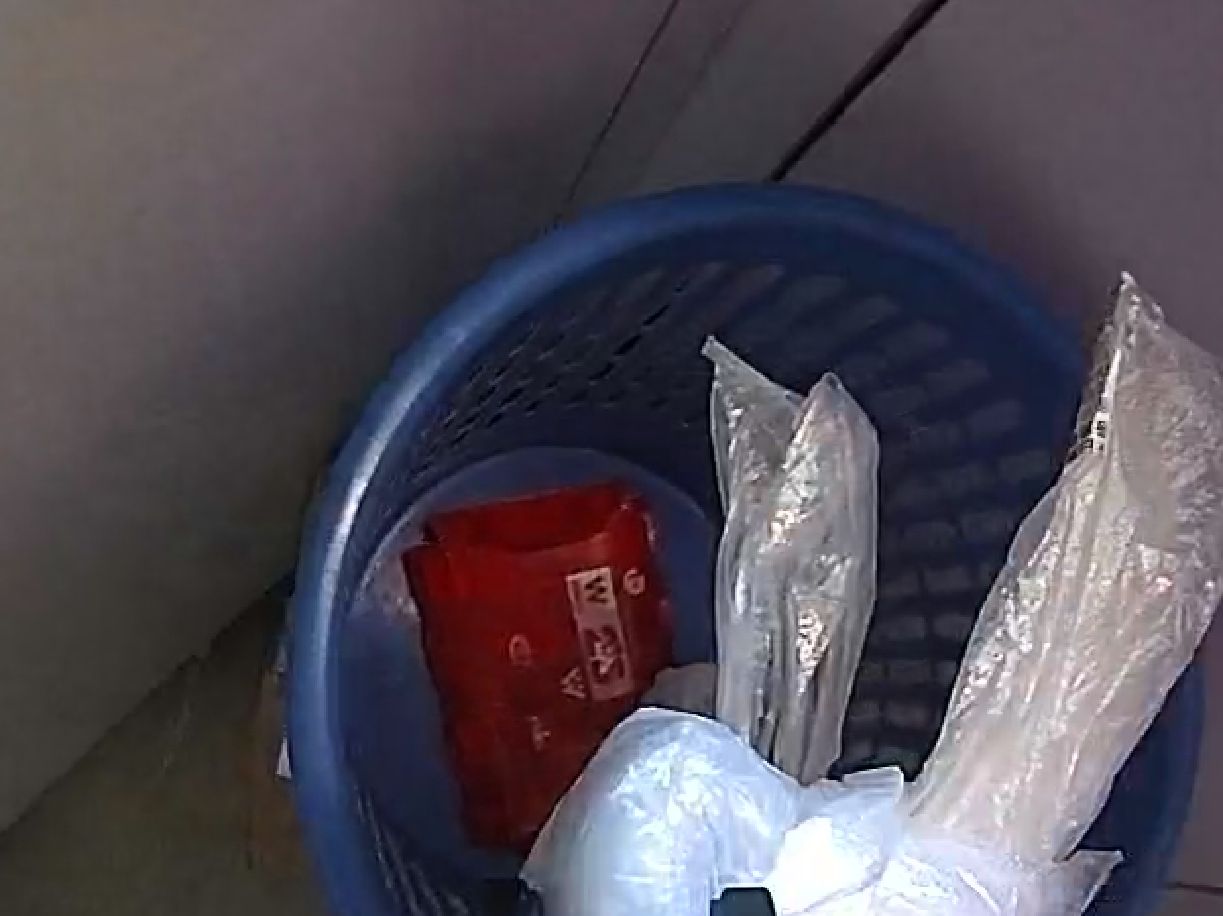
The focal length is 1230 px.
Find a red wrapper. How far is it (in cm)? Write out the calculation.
Pixel: (543, 655)
Edge pixels: (435, 691), (672, 635)
Size in pixels = sqrt((672 - 435)**2 + (691 - 635)**2) = 244 px
True size ~ 9.6 cm
Depth = focal length * true size / size in pixels = 1230 * 9.6 / 244 = 48.4 cm
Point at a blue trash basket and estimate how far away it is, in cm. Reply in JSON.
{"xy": [948, 327], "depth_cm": 32.5}
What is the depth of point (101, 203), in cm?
18.0
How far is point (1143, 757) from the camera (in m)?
0.33
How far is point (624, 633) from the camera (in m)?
0.47
